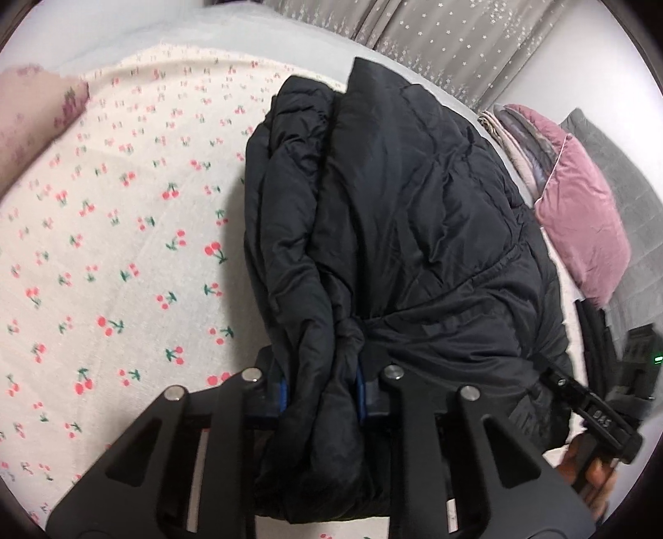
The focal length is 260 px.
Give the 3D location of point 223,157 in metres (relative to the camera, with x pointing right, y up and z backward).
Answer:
(-0.096, 0.100, -0.200)

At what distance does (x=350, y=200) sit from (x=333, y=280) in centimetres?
4.1

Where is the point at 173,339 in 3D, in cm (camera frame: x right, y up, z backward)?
(-9.0, -4.1, -12.4)

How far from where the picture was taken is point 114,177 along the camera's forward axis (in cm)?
14.3

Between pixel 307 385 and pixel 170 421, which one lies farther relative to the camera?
pixel 307 385

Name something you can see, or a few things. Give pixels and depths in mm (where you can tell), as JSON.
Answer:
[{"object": "cherry-print sheet", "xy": [123, 249], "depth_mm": 129}, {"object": "floral pillow", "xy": [32, 120]}, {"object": "black puffer jacket", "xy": [394, 232], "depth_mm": 140}, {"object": "star-patterned curtain", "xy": [456, 45]}]

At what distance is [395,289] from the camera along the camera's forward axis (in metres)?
0.137

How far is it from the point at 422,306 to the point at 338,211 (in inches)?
2.73

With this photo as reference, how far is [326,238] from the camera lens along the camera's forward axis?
124mm

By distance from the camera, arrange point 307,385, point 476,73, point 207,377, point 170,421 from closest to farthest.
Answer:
point 170,421 < point 307,385 < point 207,377 < point 476,73

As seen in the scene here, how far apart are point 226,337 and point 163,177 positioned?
5.40 inches

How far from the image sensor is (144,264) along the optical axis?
13.3cm

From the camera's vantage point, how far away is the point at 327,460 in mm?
64

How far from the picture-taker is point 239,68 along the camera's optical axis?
0.948 feet

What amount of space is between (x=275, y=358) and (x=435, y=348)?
91 mm

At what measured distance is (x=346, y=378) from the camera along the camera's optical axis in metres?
0.087

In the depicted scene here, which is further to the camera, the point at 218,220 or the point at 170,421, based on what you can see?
the point at 218,220

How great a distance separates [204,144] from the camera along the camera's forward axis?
198 millimetres
